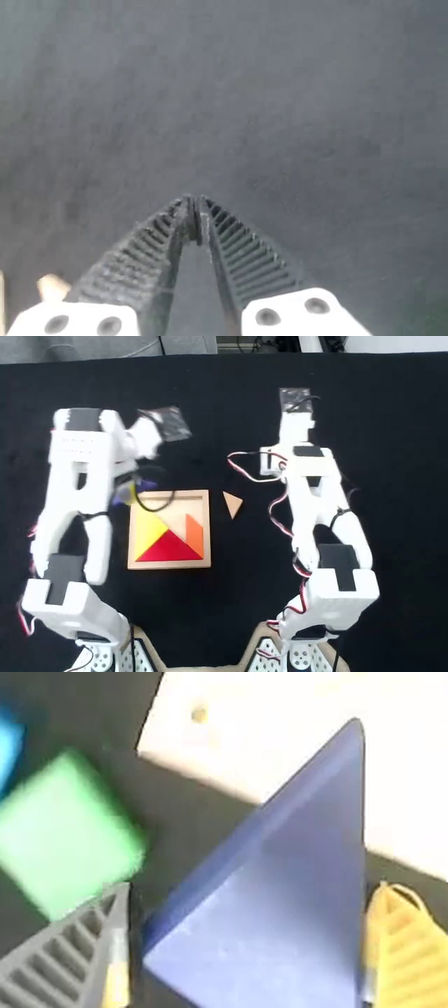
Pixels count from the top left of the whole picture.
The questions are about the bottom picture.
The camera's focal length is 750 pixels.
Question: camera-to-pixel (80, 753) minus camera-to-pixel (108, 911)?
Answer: 3.5 inches

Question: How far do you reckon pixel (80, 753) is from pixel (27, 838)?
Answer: 1.1 inches

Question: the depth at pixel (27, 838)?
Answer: 8.3 inches

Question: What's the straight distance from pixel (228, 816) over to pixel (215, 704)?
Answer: 1.3 inches

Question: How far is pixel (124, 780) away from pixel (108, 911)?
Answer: 3.7 inches

